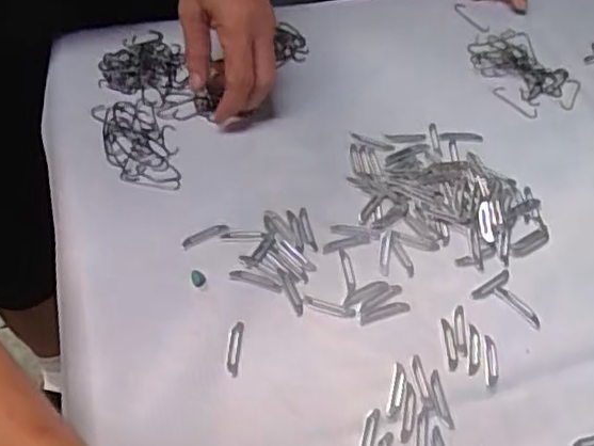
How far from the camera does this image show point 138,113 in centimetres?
53.5

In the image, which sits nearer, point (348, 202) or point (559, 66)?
point (348, 202)

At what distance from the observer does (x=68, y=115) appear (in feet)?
1.761

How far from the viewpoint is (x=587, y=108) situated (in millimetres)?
548

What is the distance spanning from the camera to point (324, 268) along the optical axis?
452 millimetres

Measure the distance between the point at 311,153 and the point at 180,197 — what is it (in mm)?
103

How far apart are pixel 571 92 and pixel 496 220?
15.8cm

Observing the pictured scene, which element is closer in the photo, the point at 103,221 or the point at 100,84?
the point at 103,221

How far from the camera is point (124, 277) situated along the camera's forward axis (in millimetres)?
453

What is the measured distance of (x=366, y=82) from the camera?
56.3 cm

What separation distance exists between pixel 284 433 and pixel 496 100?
1.061ft

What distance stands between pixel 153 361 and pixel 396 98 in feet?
0.922

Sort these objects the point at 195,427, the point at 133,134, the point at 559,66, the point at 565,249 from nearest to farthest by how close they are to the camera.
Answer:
the point at 195,427, the point at 565,249, the point at 133,134, the point at 559,66

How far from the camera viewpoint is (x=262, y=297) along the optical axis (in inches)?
17.22

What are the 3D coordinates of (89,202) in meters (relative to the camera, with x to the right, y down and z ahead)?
(-0.150, -0.015, 0.495)

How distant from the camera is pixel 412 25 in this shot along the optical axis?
61.7cm

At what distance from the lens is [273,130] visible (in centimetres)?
53.4

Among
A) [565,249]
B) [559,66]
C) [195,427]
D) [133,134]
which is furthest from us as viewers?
[559,66]

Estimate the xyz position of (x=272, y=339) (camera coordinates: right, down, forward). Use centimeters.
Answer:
(-1.5, 7.1, 41.8)

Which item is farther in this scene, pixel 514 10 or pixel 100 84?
pixel 514 10

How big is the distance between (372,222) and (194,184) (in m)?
0.130

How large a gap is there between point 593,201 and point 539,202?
3.7cm

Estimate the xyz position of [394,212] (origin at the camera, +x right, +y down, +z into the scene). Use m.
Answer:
(0.068, -0.007, 0.482)
